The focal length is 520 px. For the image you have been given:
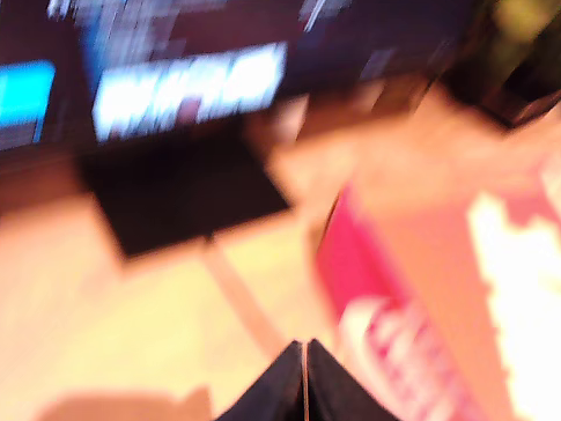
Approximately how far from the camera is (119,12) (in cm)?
33.8

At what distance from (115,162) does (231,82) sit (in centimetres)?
18.7

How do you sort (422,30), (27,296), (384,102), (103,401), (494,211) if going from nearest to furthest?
(103,401), (27,296), (422,30), (494,211), (384,102)

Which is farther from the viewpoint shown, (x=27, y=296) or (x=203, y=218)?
(x=203, y=218)

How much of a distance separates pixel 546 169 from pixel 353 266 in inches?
15.55

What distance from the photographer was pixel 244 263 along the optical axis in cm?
48.7

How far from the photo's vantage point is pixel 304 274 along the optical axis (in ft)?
1.602

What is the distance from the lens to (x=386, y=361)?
0.366 metres

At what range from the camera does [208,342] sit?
1.395 feet

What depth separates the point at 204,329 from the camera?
43.3 centimetres

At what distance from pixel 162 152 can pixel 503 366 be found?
39.3 centimetres

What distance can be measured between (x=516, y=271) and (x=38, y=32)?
18.46 inches

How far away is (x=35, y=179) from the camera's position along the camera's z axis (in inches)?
20.39

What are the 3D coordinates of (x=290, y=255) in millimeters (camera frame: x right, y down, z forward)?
(10, 43, 501)

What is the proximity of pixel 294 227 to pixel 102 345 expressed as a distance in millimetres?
213

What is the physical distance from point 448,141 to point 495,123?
79mm

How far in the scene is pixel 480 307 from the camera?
49.2 centimetres

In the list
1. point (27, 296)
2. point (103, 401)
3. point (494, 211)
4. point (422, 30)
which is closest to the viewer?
point (103, 401)

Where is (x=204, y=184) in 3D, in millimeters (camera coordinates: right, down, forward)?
(-78, -26, 540)

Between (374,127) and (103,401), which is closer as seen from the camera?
(103,401)

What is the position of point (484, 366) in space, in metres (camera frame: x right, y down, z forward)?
(0.178, 0.136, 0.448)

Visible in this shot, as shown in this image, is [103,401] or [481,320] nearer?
[103,401]

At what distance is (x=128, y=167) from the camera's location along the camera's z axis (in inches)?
21.21
